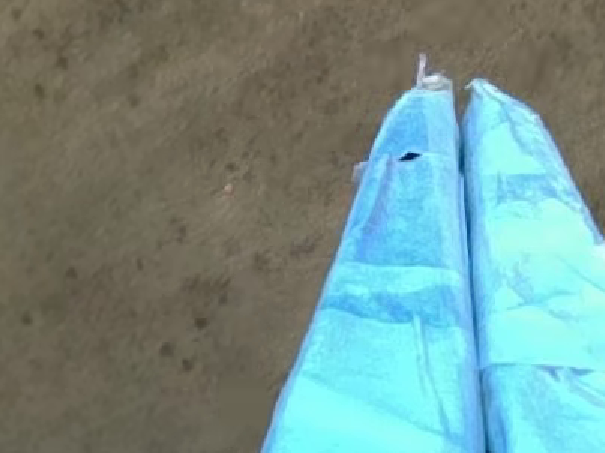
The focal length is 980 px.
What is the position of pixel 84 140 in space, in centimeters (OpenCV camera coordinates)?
(-12.2, -5.0, 55.6)

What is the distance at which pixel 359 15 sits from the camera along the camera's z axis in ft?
1.757

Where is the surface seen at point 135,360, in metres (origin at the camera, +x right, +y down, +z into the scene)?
(-0.095, 0.077, 0.576)

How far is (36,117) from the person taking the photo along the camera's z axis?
55.6 centimetres

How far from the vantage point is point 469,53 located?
1.755ft

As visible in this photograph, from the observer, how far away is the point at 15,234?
568mm

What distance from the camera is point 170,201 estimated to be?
559mm

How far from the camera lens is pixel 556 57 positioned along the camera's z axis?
1.747ft

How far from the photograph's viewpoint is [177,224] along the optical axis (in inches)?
22.09

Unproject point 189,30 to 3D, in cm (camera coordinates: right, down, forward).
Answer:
(-6.2, -11.0, 54.3)

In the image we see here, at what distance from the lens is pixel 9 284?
573 millimetres

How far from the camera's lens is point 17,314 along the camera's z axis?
57.6 centimetres
